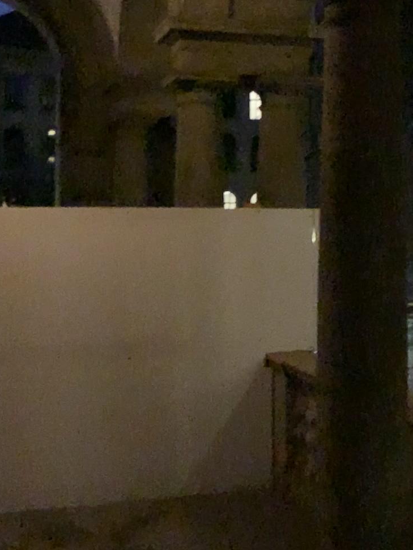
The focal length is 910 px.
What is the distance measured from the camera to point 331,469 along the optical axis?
160 inches

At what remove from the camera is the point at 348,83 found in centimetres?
395

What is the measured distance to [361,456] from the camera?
157 inches

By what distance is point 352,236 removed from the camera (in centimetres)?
397

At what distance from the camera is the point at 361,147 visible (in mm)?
3947

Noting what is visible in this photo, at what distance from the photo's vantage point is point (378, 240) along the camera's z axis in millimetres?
3940

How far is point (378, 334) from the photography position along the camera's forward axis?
13.0 feet

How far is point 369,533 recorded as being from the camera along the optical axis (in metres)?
4.00

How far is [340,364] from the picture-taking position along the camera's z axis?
4.00 m
